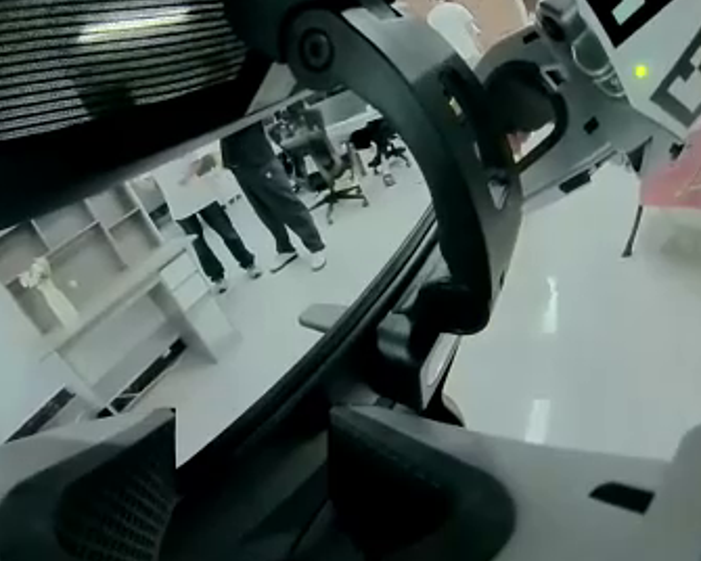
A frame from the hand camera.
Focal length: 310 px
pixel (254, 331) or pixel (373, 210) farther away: Pixel (373, 210).
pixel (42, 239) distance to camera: 1.10 metres.
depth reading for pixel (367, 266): 2.18 metres.
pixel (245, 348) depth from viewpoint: 1.83 metres.
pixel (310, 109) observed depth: 2.47 metres.
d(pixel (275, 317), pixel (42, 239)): 1.45 metres.
